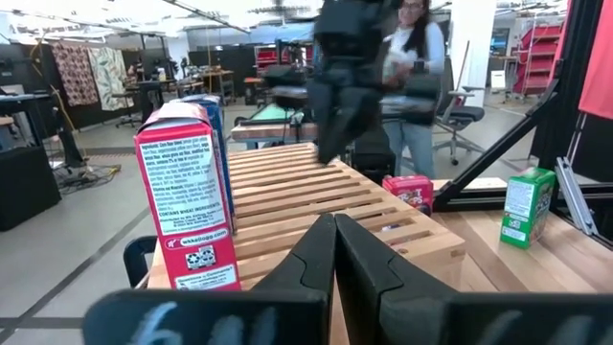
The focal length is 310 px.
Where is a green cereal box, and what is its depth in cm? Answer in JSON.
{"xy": [531, 186], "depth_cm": 48.3}
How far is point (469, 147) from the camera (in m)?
3.41
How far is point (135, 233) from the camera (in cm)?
241.6
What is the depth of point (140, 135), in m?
0.16
